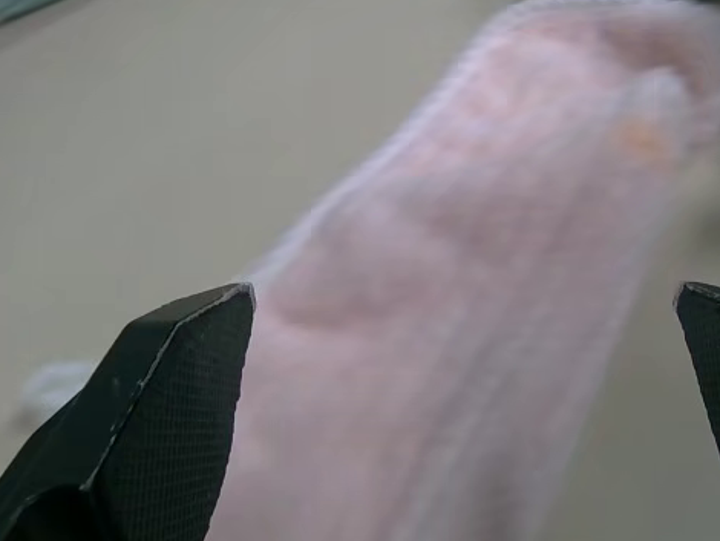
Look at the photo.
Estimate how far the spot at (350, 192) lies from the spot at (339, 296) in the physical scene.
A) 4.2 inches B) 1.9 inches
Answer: B)
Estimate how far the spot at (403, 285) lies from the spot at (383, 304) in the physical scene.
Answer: 0.4 inches
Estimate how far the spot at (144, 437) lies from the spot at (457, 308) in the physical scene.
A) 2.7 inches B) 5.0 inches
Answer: B)
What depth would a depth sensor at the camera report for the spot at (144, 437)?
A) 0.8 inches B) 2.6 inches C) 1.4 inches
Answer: B)
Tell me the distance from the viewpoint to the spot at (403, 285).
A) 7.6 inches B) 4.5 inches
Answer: A)
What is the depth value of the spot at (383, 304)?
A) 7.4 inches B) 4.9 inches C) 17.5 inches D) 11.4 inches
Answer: A)
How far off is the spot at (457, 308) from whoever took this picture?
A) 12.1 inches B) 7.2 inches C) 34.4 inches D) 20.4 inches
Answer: B)
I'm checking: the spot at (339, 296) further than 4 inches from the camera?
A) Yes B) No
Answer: A)
